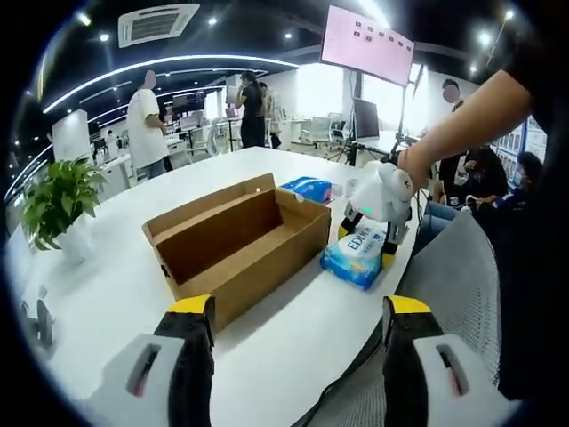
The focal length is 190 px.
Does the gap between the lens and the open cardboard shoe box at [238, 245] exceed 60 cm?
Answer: no
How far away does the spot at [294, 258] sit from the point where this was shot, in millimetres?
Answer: 305
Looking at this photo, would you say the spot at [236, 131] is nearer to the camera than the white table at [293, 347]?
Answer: no
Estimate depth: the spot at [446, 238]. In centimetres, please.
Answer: 25.2
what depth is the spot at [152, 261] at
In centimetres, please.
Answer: 32.7
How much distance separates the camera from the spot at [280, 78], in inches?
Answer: 190.2
